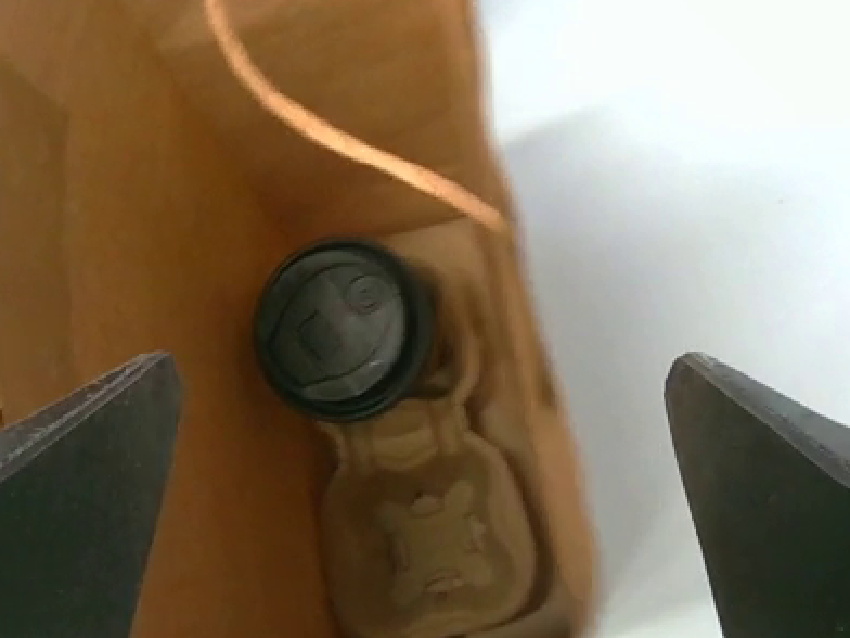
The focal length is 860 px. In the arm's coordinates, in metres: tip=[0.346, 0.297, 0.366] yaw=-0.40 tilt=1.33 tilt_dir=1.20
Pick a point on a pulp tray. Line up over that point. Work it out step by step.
Pulp tray: pixel (441, 550)
Going straight down, the gripper lands at: (500, 556)
Offset right in the picture ≈ -0.031 m
Offset up in the picture ≈ 0.004 m
Picture right, in the arm's axes = (cos(yaw), sin(yaw)) = (cos(-0.40), sin(-0.40)) = (0.921, -0.389)
Picture up, in the arm's axes = (-sin(yaw), cos(yaw)) = (0.389, 0.921)
Move = offset right * picture right + offset up * picture up = -0.031 * (0.921, -0.389) + 0.004 * (0.389, 0.921) = (-0.027, 0.016) m
Target = tip + move = (0.346, 0.297) + (-0.027, 0.016) = (0.319, 0.313) m
Distance to move = sqrt((-0.027)^2 + 0.016^2) = 0.031 m
Lined up before the move (within 0.02 m)? 0.031 >= 0.02, so no
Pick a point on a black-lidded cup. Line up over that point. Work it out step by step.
Black-lidded cup: pixel (345, 324)
Going straight down, the gripper lands at: (500, 556)
Offset right in the picture ≈ -0.064 m
Offset up in the picture ≈ 0.097 m
Picture right, in the arm's axes = (cos(yaw), sin(yaw)) = (cos(-0.40), sin(-0.40)) = (0.921, -0.389)
Picture up, in the arm's axes = (-sin(yaw), cos(yaw)) = (0.389, 0.921)
Move = offset right * picture right + offset up * picture up = -0.064 * (0.921, -0.389) + 0.097 * (0.389, 0.921) = (-0.021, 0.114) m
Target = tip + move = (0.346, 0.297) + (-0.021, 0.114) = (0.325, 0.411) m
Distance to move = sqrt((-0.021)^2 + 0.114^2) = 0.116 m
Lined up before the move (within 0.02 m)? 0.116 >= 0.02, so no
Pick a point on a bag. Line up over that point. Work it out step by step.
Bag: pixel (137, 287)
Going straight down, the gripper lands at: (500, 556)
Offset right in the picture ≈ -0.120 m
Offset up in the picture ≈ 0.078 m
Picture right, in the arm's axes = (cos(yaw), sin(yaw)) = (cos(-0.40), sin(-0.40)) = (0.921, -0.389)
Picture up, in the arm's axes = (-sin(yaw), cos(yaw)) = (0.389, 0.921)
Move = offset right * picture right + offset up * picture up = -0.120 * (0.921, -0.389) + 0.078 * (0.389, 0.921) = (-0.080, 0.119) m
Target = tip + move = (0.346, 0.297) + (-0.080, 0.119) = (0.266, 0.416) m
Distance to move = sqrt((-0.080)^2 + 0.119^2) = 0.143 m
Lined up before the move (within 0.02 m)? 0.143 >= 0.02, so no
